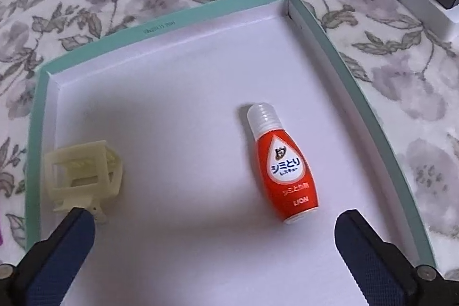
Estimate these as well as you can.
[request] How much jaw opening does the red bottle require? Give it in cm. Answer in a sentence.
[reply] The red bottle is roughly 2.5 cm across.
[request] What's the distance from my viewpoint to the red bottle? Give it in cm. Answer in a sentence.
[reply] In camera coordinates, the red bottle has a depth of 15.4 cm.
